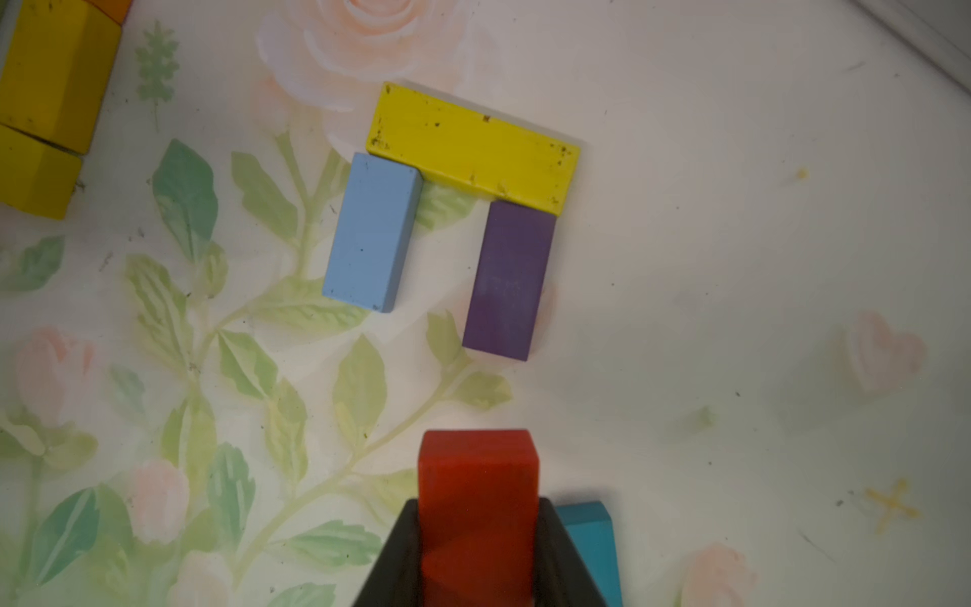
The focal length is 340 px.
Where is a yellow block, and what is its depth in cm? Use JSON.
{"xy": [473, 153], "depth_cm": 15.1}
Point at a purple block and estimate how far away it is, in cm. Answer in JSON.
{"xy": [517, 241], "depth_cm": 15.1}
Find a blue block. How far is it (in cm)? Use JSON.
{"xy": [376, 220], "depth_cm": 15.3}
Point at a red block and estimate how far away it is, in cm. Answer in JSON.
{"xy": [477, 466], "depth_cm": 8.8}
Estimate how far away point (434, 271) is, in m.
0.167
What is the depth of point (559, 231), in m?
0.165
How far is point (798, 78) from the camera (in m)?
0.161
